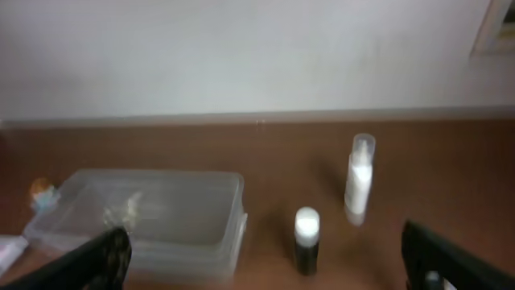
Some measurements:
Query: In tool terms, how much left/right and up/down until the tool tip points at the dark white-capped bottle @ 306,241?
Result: The sideways and vertical offset from the gripper's axis to the dark white-capped bottle @ 306,241 is 6.1 cm right and 16.9 cm down.
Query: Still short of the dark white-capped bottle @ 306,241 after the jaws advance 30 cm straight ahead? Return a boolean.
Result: false
